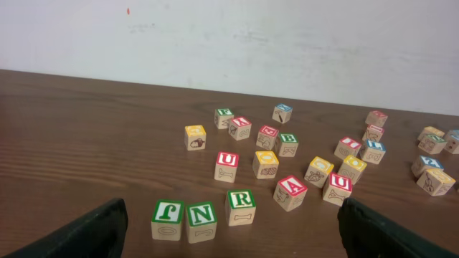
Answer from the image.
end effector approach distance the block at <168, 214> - 11.1 cm.
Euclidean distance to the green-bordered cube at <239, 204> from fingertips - 18.4 cm.
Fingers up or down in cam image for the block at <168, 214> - Down.
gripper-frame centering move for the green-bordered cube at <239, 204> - Right by 1.1 cm, then down by 12.6 cm.
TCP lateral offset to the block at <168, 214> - Left by 6.6 cm.
